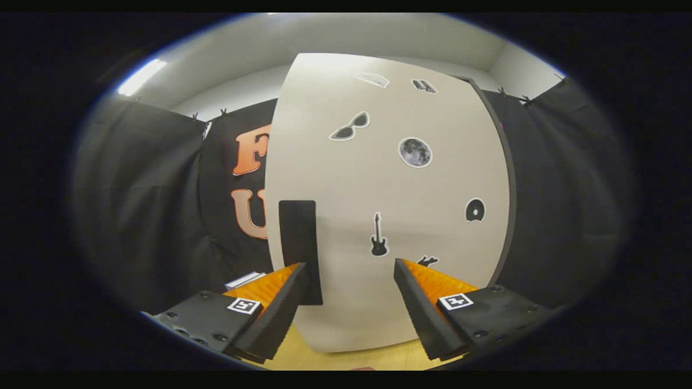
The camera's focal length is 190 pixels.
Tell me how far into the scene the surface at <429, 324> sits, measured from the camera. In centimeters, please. 6.5 centimeters.
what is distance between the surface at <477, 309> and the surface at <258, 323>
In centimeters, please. 10.4 centimeters.
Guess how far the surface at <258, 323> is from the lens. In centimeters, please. 6.3 centimeters.
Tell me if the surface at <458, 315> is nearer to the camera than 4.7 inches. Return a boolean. True
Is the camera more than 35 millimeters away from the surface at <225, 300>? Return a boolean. True
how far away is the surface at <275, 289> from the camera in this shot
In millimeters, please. 103 millimeters.
